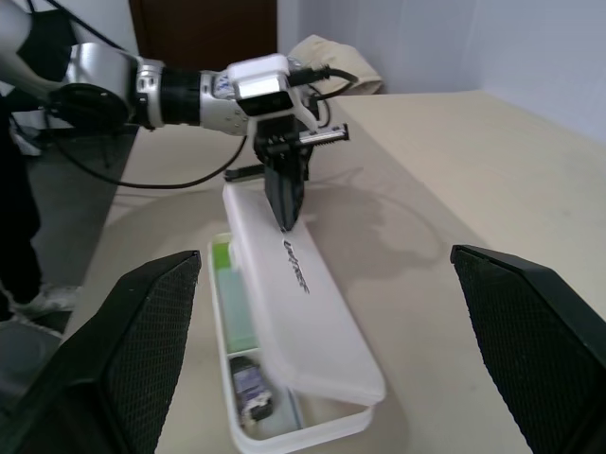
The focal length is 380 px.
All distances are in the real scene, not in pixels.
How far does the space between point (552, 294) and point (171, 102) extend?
34.2cm

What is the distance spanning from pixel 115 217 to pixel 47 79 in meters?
0.133

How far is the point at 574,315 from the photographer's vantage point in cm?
6.4

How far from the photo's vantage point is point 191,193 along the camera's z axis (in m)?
0.409

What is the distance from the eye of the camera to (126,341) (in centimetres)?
6.1

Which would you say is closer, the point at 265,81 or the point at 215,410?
the point at 215,410

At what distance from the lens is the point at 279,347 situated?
20.8 centimetres

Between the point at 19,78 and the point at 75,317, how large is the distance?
0.198m

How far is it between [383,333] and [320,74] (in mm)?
201

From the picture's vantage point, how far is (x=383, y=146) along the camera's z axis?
547mm

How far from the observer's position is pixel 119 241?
0.341 metres

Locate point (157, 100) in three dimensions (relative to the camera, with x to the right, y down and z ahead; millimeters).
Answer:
(-127, -115, 337)

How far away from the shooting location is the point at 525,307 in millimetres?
71

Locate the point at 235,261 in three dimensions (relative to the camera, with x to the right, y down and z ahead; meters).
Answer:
(-0.048, 0.026, 0.286)

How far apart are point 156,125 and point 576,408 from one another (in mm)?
368

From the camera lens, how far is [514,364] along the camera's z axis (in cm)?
7.4

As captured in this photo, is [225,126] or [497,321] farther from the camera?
[225,126]

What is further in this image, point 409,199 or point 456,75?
point 456,75

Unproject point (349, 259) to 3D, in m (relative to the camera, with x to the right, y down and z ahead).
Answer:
(0.046, 0.029, 0.334)

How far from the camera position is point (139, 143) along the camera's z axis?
51.8 cm

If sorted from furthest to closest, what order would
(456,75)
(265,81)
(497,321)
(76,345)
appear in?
(456,75) → (265,81) → (497,321) → (76,345)

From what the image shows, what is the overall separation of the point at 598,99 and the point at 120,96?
0.682m

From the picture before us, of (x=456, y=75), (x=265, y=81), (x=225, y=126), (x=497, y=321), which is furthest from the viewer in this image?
(x=456, y=75)
